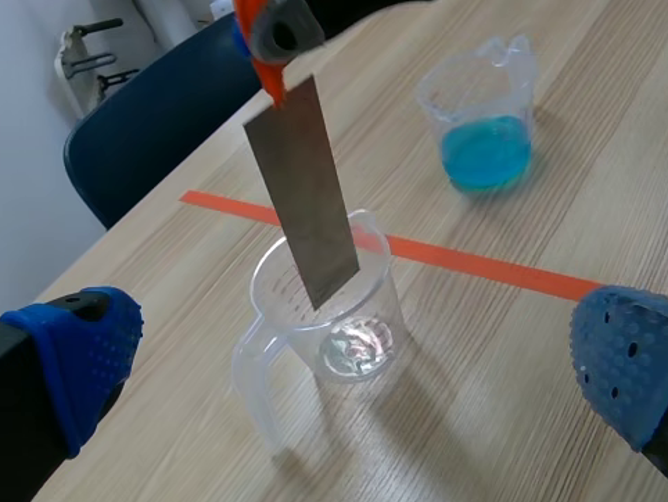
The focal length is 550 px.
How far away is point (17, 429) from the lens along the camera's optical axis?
78 mm

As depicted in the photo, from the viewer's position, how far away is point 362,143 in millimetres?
596

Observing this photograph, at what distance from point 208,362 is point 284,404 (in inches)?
3.49

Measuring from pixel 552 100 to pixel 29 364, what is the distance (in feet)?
1.807

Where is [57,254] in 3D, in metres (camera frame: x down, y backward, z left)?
(0.010, -1.507, 0.781)

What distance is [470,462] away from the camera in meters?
0.311

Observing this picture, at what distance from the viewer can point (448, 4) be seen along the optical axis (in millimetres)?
778

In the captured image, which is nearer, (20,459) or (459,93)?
(20,459)

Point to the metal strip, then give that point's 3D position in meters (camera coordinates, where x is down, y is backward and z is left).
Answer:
(306, 194), at (-0.029, -0.290, 0.014)

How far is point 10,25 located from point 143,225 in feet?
6.063

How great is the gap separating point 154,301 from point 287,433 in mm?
222

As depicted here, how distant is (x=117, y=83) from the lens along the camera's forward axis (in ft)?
8.438

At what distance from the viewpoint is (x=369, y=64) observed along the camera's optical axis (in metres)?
0.727

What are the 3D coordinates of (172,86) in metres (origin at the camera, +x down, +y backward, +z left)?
(-0.236, -0.793, 0.233)

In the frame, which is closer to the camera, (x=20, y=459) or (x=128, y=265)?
(x=20, y=459)

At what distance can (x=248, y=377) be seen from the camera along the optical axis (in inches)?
12.84

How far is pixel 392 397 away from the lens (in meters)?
0.359

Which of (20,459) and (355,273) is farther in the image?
(355,273)
